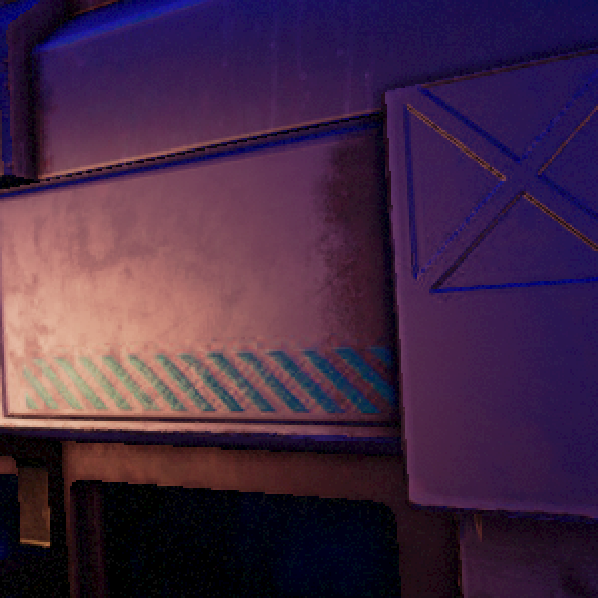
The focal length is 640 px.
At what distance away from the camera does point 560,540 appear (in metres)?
1.59

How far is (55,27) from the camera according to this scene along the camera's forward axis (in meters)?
1.74

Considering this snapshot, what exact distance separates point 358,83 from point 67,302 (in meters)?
0.89

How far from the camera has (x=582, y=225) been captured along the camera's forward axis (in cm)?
108

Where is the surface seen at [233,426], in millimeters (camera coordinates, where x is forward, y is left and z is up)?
(1442, 155, -291)

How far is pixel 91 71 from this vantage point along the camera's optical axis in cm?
157

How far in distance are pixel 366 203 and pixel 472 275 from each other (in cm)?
30

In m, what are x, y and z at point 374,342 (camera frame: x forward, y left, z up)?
(1.33, -0.15, -0.09)

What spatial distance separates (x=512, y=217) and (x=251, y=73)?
2.15 feet

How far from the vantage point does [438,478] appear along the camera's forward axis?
3.78ft

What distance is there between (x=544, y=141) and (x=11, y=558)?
2.13 metres

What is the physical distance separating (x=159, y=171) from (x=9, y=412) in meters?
0.79

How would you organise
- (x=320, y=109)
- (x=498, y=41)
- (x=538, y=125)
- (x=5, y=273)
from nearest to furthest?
(x=538, y=125)
(x=498, y=41)
(x=320, y=109)
(x=5, y=273)

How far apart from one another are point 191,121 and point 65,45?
0.44 m

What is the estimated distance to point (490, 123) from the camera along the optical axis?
1125mm

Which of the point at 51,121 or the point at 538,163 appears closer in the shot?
the point at 538,163

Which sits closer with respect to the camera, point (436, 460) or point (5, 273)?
point (436, 460)

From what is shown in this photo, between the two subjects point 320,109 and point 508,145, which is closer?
point 508,145

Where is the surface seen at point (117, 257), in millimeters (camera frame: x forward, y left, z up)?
(1556, 456, 100)

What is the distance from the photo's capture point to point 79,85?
158cm

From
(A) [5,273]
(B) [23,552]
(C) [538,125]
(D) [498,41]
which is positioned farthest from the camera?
(B) [23,552]

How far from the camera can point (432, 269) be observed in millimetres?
1157

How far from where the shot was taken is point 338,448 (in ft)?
5.41
